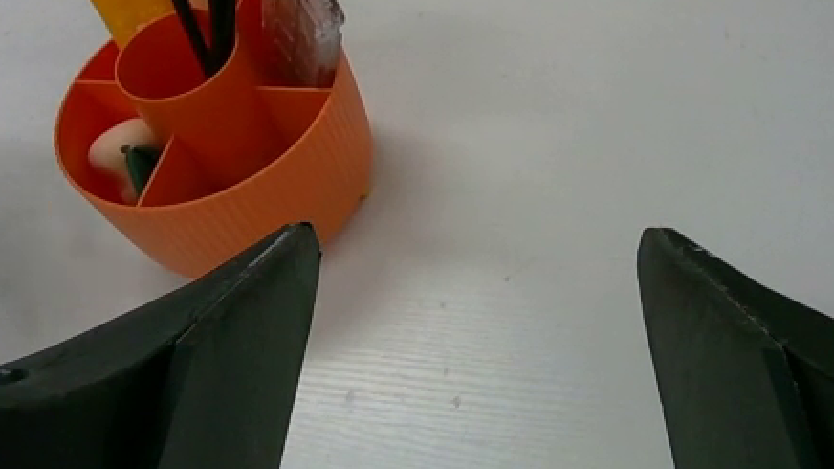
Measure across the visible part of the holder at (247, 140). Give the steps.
Physical span ≈ 14.3 cm
Edges: (76, 188), (358, 90)
Apparent span = √((358 − 76)² + (188 − 90)²) = 299 px
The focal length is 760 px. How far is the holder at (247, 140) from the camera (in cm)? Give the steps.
Depth = focal length × physical span ÷ apparent span = 760 × 14.3 ÷ 299 = 36.3 cm
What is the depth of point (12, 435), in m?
0.056
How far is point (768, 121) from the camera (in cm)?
42.9
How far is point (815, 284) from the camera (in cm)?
36.7
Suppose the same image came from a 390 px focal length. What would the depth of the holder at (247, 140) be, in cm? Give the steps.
Depth = focal length × physical span ÷ apparent span = 390 × 14.3 ÷ 299 = 18.7 cm
